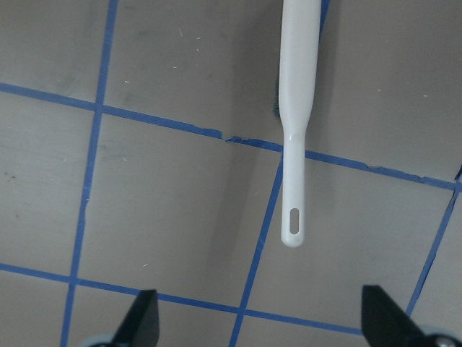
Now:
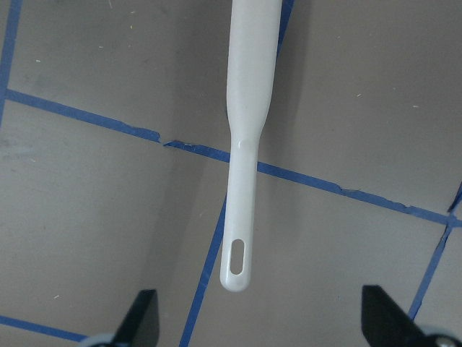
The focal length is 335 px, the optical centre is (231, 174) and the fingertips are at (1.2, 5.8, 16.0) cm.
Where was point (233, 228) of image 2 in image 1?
[290, 201]
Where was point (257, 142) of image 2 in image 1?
[304, 134]
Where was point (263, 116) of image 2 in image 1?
[308, 114]
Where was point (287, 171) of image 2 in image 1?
[323, 155]
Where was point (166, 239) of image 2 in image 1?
[229, 215]
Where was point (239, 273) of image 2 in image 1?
[296, 233]
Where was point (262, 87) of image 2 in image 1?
[307, 92]
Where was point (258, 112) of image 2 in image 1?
[304, 111]
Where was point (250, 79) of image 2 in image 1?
[297, 86]
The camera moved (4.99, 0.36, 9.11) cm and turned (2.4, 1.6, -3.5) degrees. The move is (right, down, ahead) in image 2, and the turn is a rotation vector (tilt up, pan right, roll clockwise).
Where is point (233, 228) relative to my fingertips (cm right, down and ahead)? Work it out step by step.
Match in image 1: (290, 201)
Lens distortion: small
With the camera's turn undone = (290, 201) rotated by (-2.4, -1.6, 3.5) degrees = (278, 218)
Disparity in x = 278 - 233 = 45 px
Pixels from centre = 278 - 231 = 47 px
Depth = (focal length × move right - pixels from centre × move ahead) / disparity = (335 × 4.99 - 47 × 9.11) / 45 = (1671.65 - 428.17) / 45 = 1243.48 / 45 = 27.6 cm
Right of the camera = (x - centre x) × depth / focal length = (233 - 231) × 27.6 / 335 = 0.2 cm
Down from the camera = (y - centre y) × depth / focal length = (228 - 174) × 27.6 / 335 = 4.4 cm
From the fingertips = (right, down, depth) - fingertips = (0.2, 4.4, 27.6) - (1.2, 5.8, 16.0) = (-1.0, -1.4, 11.6) cm
Would the fingertips close on that exact spot? no
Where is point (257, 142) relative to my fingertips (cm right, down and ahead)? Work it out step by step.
Match in image 1: (304, 134)
Lens distortion: small
With the camera's turn undone = (304, 134) rotated by (-2.4, -1.6, 3.5) degrees = (296, 153)
Disparity in x = 296 - 257 = 39 px
Pixels from centre = 296 - 231 = 65 px
Depth = (focal length × move right - pixels from centre × move ahead) / disparity = (335 × 4.99 - 65 × 9.11) / 39 = (1671.65 - 592.15) / 39 = 1079.5 / 39 = 27.7 cm
Right of the camera = (x - centre x) × depth / focal length = (257 - 231) × 27.7 / 335 = 2.1 cm
Down from the camera = (y - centre y) × depth / focal length = (142 - 174) × 27.7 / 335 = -2.6 cm
From the fingertips = (right, down, depth) - fingertips = (2.1, -2.6, 27.7) - (1.2, 5.8, 16.0) = (0.9, -8.4, 11.7) cm
Would the fingertips close on that exact spot? no
